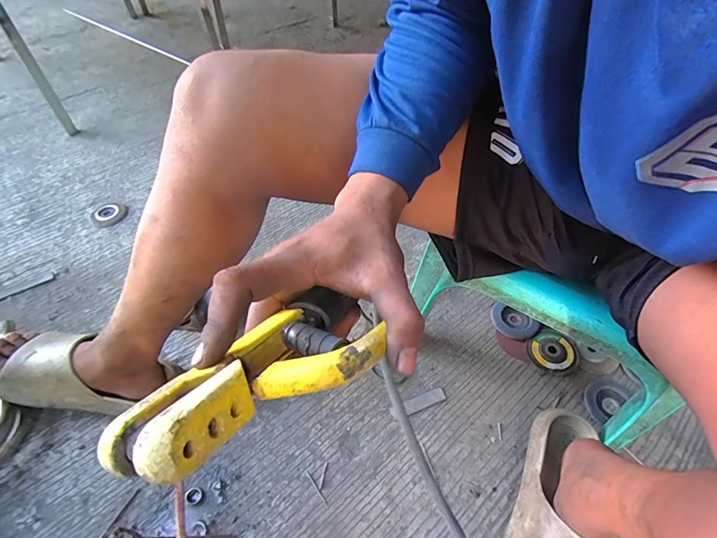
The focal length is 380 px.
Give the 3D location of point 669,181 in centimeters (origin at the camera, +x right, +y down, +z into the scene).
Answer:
(17.1, -4.7, 20.8)

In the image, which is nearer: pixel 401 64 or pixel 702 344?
pixel 702 344

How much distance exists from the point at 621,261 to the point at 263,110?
1.180 ft

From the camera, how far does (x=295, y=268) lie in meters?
0.23

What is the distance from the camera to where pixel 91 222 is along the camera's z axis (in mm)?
901

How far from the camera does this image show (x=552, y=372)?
0.67 m

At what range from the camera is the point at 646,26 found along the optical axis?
0.611 feet

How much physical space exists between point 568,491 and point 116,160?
1209 mm

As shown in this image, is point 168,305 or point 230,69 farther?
point 168,305

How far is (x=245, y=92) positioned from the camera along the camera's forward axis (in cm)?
34.7

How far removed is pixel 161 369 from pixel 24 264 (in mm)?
452

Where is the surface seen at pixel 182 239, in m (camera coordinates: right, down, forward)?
(-0.203, -0.032, 0.450)

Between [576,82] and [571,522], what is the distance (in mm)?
481

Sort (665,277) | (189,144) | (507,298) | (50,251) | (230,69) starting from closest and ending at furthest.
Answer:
(665,277)
(230,69)
(189,144)
(507,298)
(50,251)

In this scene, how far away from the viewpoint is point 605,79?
21.1 centimetres

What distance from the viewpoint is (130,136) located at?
1.09 meters

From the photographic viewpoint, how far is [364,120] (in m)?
0.33

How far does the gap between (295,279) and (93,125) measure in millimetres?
1203

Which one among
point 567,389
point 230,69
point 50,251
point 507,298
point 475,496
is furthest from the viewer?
point 50,251

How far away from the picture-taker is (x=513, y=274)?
0.46 meters

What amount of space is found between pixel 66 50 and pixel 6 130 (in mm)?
480

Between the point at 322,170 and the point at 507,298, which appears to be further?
the point at 507,298

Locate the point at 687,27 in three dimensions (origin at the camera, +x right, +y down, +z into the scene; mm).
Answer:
(138, -101, 163)
